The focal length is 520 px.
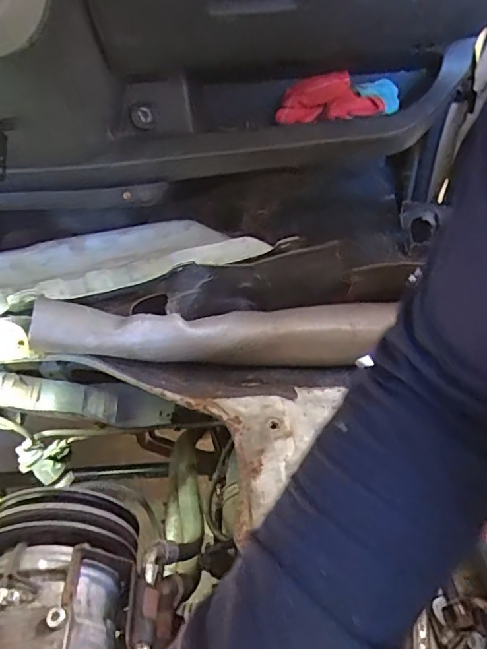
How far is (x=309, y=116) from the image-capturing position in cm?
73.9

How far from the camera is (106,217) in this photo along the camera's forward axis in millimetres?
822

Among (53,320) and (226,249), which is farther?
(226,249)

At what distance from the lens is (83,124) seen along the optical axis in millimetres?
608

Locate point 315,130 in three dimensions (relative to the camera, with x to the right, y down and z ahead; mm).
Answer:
(92, -247, 658)

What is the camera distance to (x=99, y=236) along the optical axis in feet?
2.68

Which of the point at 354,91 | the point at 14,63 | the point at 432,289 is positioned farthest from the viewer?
the point at 354,91

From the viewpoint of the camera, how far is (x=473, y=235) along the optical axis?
0.26 meters

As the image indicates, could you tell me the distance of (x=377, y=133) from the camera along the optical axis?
68.0 centimetres

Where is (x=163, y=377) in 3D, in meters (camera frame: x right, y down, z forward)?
(-0.084, 0.056, 0.547)

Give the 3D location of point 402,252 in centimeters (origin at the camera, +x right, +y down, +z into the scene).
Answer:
(29.0, -13.1, 94.0)

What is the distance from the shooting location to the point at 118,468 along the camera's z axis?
3.340ft

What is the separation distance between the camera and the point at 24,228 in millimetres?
803

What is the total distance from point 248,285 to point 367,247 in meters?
0.43

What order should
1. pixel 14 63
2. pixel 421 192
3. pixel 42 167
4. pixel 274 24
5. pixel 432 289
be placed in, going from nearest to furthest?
1. pixel 432 289
2. pixel 14 63
3. pixel 274 24
4. pixel 42 167
5. pixel 421 192

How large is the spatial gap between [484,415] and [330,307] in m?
0.31

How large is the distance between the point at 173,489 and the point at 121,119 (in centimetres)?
62.2

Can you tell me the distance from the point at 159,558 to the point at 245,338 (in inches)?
8.78

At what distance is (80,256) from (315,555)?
0.64 m

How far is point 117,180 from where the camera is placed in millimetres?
660

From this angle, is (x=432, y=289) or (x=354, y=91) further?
(x=354, y=91)

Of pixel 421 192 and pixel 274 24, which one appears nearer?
pixel 274 24

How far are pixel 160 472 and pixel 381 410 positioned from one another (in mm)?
810
